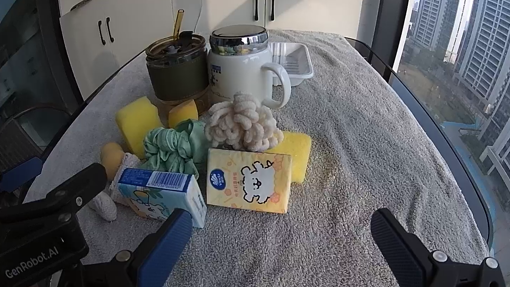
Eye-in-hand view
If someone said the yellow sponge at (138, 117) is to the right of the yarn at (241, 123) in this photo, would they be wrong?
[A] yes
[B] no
[A]
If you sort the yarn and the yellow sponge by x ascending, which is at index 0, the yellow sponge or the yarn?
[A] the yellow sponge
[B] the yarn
[A]
